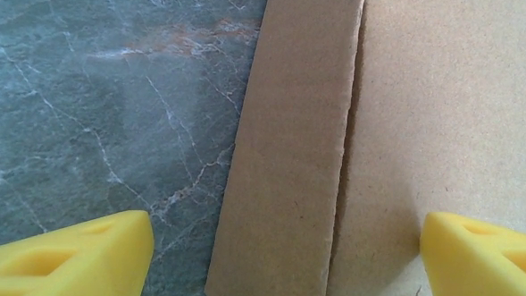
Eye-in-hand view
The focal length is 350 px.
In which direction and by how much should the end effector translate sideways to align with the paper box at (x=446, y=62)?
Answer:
Approximately 4.7cm to the right.
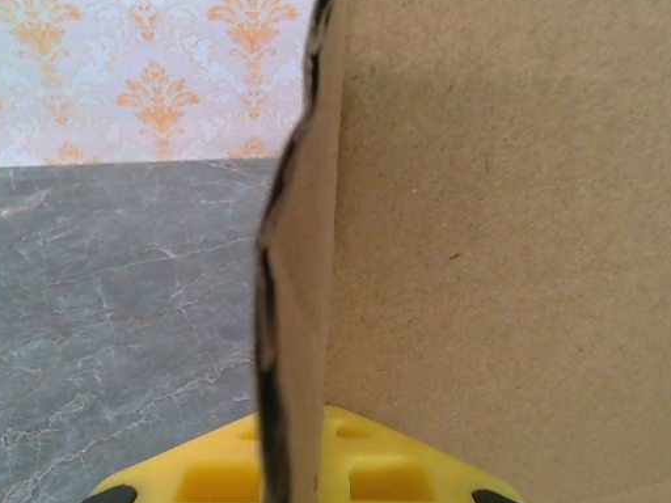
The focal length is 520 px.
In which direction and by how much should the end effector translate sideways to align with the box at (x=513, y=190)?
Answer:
Approximately 3.8cm to the right.
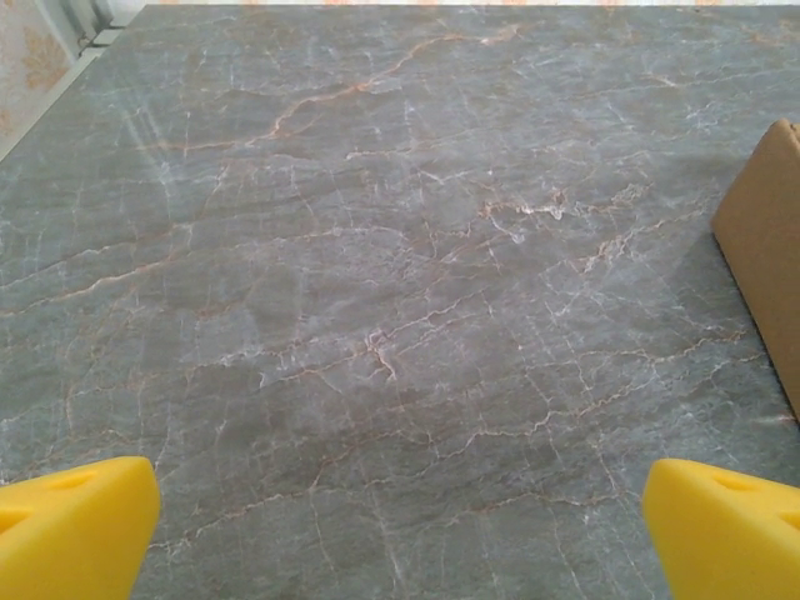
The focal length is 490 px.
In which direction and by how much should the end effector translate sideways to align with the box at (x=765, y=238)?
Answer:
Approximately 13.6cm to the right.
